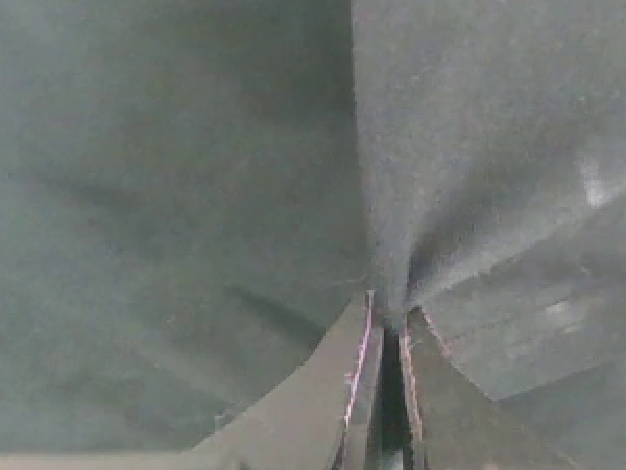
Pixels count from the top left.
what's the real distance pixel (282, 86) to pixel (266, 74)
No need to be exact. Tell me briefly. It's about 6 mm.
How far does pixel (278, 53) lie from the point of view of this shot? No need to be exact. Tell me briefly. About 218 mm from the camera.
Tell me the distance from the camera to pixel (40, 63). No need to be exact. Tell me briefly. 201 mm or so.
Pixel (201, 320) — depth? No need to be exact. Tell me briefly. Looks like 250 mm.
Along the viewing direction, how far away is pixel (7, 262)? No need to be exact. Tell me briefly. About 223 mm.
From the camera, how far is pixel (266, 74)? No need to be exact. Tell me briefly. The camera is 220 mm from pixel (266, 74).
